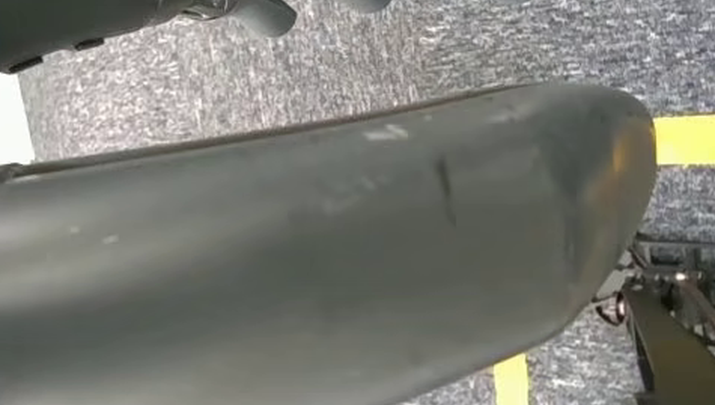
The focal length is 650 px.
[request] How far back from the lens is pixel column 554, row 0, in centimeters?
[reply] Around 60.0 cm
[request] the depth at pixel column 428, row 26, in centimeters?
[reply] Around 69.9 cm
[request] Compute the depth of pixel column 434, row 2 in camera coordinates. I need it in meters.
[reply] Around 0.686 m
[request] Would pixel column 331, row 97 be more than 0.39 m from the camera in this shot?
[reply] Yes
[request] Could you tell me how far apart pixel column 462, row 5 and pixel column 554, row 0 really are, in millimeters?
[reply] Around 101 mm
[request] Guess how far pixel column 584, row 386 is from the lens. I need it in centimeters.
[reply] Around 70.7 cm
